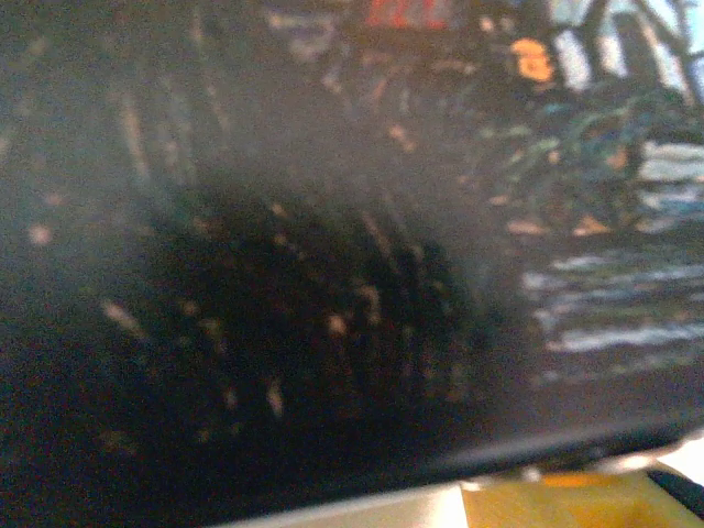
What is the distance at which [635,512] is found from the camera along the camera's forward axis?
56mm

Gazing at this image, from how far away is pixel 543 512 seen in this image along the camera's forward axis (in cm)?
5.7

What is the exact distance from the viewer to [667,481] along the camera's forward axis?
6.2 cm

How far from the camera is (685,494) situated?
2.31 inches

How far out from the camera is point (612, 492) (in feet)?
0.195
